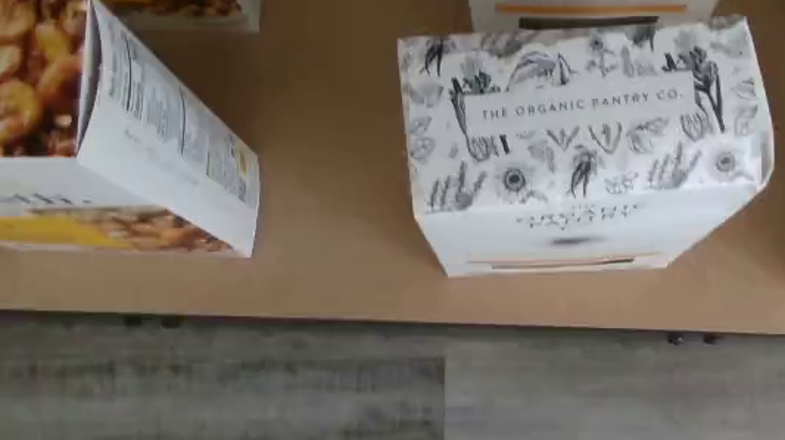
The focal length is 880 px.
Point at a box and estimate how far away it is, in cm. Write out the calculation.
Pixel: (570, 149)
Opposite edges: (409, 160), (772, 139)
Size in the image = sqrt((772 - 409)^2 + (160 - 139)^2) = 364 px
Physical size: about 12.2 cm
Depth = focal length * physical size / size in the image = 880 * 12.2 / 364 = 29.5 cm
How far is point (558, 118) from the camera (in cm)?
29.9
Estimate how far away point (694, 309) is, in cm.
47.6
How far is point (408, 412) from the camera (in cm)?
54.3
